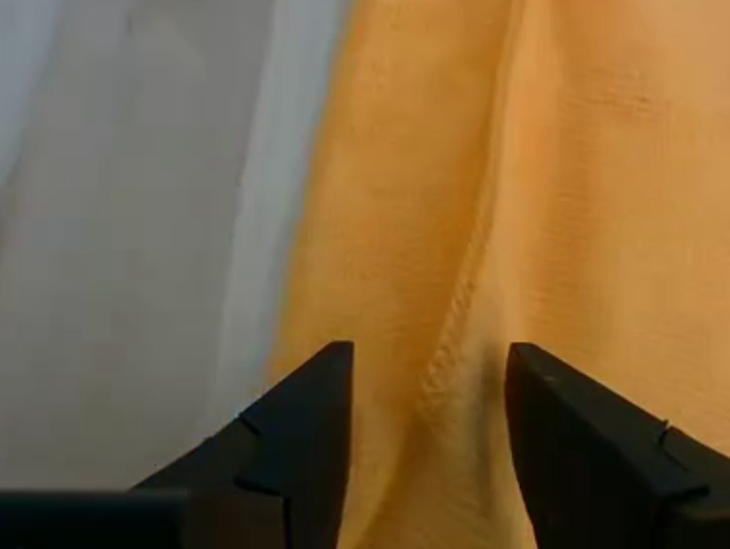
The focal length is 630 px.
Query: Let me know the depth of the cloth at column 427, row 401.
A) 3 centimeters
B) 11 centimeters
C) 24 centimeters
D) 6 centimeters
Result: B) 11 centimeters
